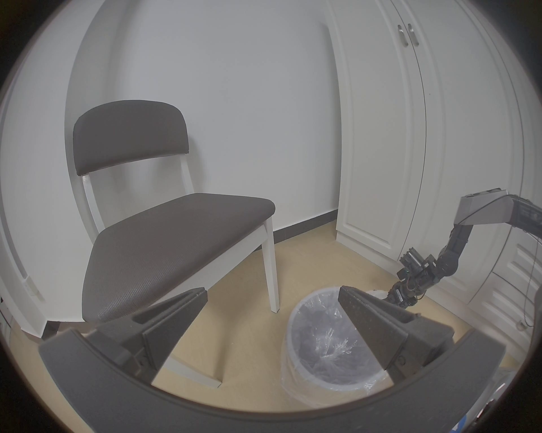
larger camera distance the point at column 378, row 158 or the point at column 313, row 130 - the point at column 313, row 130
extra camera distance the point at column 277, row 233 compared to the point at column 380, row 155 - 43 cm
distance between the point at column 295, row 337 and the point at column 186, row 94 - 89 cm
farther one between the point at column 186, row 94 and the point at column 295, row 337 - the point at column 186, row 94
estimated depth of the point at column 369, row 201 - 61 cm
measured distance the point at column 369, row 201 to the point at column 277, row 233 - 55 cm
